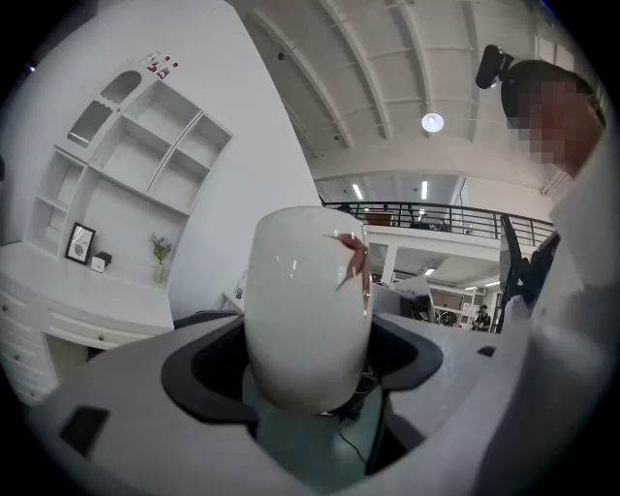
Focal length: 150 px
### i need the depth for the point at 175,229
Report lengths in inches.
32.9 in

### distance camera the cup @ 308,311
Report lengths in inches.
2.1 in

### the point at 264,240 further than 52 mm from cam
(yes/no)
yes

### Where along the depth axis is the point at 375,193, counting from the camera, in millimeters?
5571 mm

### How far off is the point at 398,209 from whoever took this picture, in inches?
149.7 in

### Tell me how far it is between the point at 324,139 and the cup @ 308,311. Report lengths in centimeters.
627.3 cm

